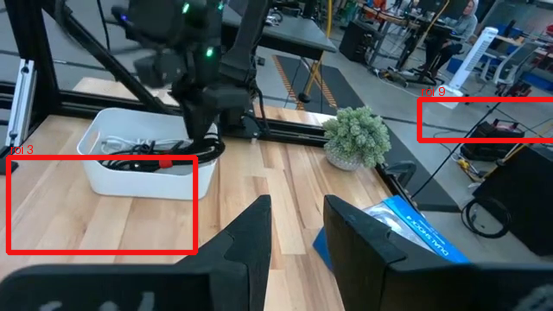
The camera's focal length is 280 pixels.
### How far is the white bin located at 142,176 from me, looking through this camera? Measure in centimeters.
Roughly 42.4 cm

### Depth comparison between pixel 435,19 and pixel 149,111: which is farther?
Pixel 435,19

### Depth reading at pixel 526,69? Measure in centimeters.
Roughly 428.2 cm

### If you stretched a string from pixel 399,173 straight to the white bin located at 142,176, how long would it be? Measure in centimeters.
Roughly 56.7 cm

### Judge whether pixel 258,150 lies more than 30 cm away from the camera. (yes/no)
Yes

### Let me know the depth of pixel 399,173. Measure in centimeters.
Roughly 67.7 cm

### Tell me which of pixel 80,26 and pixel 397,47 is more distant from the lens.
Pixel 397,47

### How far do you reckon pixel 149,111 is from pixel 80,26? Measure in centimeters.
Roughly 18.1 cm

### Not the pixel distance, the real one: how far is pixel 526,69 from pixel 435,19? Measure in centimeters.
Roughly 177.0 cm

